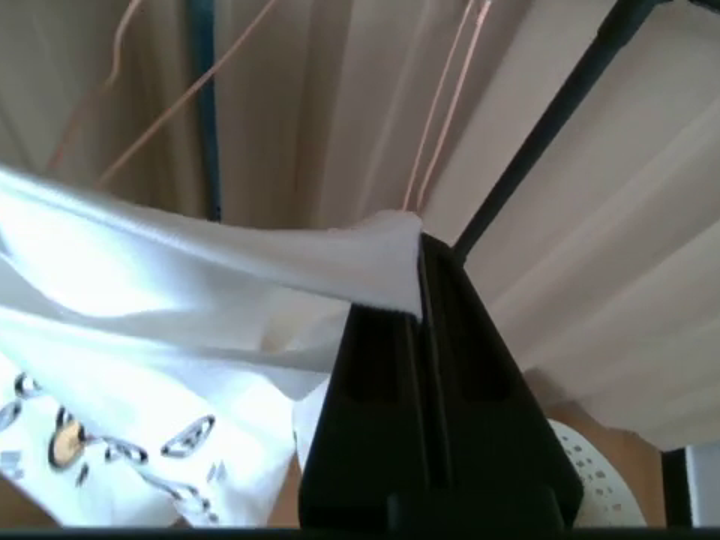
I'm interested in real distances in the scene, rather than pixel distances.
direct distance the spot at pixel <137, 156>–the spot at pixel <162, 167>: 4.8 centimeters
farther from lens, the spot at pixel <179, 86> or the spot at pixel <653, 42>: the spot at pixel <179, 86>
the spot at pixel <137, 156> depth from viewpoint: 93.7 centimeters
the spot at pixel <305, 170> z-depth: 84.4 centimeters
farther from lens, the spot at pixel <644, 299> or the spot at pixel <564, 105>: the spot at pixel <644, 299>
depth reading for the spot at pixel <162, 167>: 96.0 centimeters
